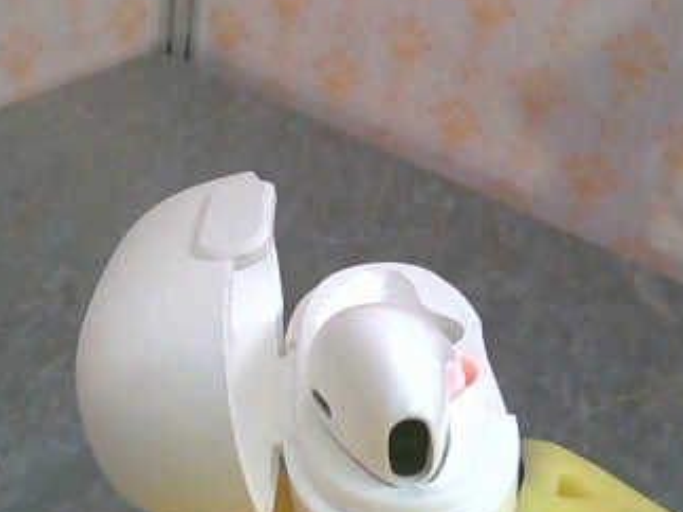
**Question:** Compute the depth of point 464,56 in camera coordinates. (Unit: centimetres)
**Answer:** I'd say 78.9 cm.

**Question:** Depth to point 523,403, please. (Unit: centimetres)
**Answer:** 57.0 cm or so.

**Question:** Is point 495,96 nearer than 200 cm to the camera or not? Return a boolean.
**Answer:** True

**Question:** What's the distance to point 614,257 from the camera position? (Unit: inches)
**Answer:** Depth: 28.9 in.

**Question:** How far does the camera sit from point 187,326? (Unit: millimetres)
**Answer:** About 65 mm.

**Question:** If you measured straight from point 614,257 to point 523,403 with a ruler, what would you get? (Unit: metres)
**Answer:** Looks like 0.227 m.

